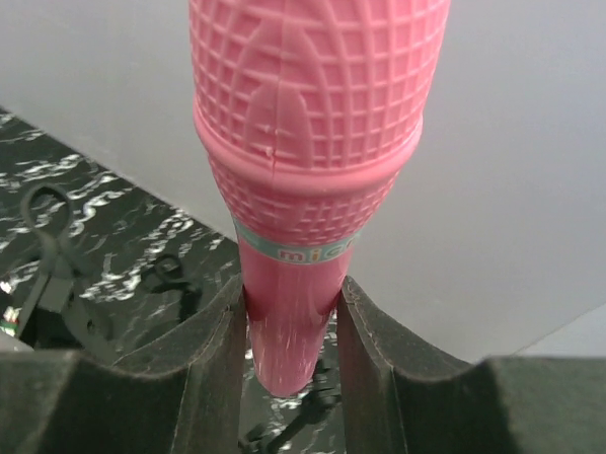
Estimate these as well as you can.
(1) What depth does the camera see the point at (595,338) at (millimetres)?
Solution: Close to 538 mm.
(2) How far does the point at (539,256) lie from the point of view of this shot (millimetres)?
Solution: Maybe 570 mm.
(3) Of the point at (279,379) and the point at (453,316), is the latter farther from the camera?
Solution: yep
